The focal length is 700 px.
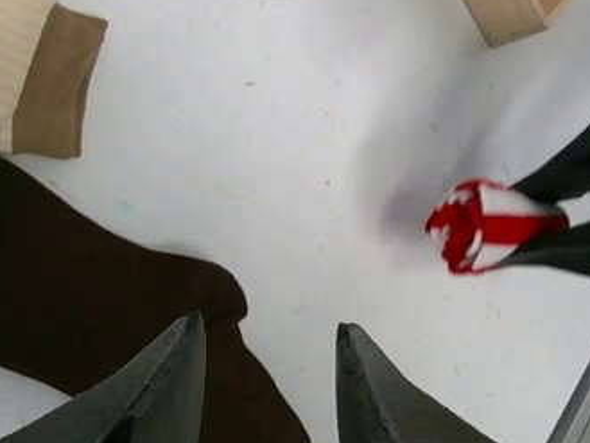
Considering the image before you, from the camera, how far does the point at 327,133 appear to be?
1.417ft

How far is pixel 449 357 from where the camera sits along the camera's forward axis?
480 millimetres

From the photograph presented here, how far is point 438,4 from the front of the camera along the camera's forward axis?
0.499 meters

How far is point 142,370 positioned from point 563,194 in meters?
0.345

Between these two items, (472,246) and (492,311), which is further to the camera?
(492,311)

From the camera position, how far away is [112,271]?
33.8cm

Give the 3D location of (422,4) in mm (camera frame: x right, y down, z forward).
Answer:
(88, -149, 489)

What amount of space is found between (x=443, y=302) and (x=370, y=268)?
70 millimetres

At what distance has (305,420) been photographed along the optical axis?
0.407 m

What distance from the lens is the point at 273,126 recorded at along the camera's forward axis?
0.409m

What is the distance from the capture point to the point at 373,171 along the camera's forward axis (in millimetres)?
451

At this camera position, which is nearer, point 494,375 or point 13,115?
point 13,115

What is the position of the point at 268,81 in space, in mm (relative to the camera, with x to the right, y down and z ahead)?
(-15, -80, 410)

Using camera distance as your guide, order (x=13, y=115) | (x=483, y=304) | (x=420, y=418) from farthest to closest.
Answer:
(x=483, y=304)
(x=13, y=115)
(x=420, y=418)

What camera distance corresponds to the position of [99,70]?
351 mm

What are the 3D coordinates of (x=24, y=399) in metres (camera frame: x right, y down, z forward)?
(-0.124, 0.081, 0.317)

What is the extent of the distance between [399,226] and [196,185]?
0.148 m

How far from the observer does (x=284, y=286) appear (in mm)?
405

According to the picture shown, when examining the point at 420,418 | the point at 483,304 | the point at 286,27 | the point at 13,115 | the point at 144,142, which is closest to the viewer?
the point at 420,418

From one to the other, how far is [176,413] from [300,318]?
298mm

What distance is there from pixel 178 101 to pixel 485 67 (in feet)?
0.838

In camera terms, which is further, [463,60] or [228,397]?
[463,60]

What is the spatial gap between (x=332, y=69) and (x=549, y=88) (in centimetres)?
22.3
